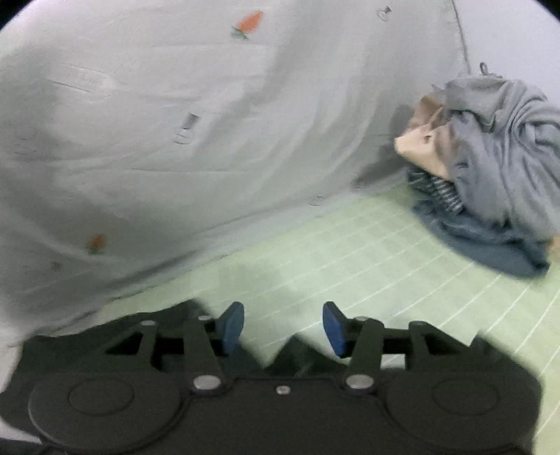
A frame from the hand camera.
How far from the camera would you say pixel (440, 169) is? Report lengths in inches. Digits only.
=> 13.1
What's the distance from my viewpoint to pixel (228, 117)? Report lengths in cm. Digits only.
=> 36.8
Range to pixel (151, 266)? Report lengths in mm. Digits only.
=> 468
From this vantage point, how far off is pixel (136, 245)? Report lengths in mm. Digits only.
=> 429
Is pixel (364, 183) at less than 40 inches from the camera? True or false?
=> True.
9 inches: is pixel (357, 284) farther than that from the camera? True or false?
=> True.
